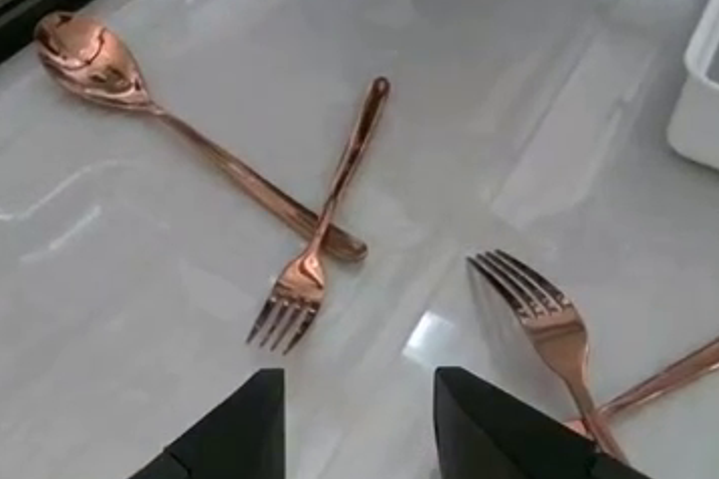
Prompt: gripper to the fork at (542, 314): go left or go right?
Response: Right.

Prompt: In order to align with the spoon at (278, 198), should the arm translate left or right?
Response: Left.

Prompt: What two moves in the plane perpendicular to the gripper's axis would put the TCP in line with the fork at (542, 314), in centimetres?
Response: Right: 7.8 centimetres and down: 3.7 centimetres.

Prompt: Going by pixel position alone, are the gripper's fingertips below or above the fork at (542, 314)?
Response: Below.

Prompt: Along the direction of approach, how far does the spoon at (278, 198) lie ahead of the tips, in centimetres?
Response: About 19.2 centimetres.

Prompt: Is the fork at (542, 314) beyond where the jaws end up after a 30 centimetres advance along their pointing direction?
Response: Nope.

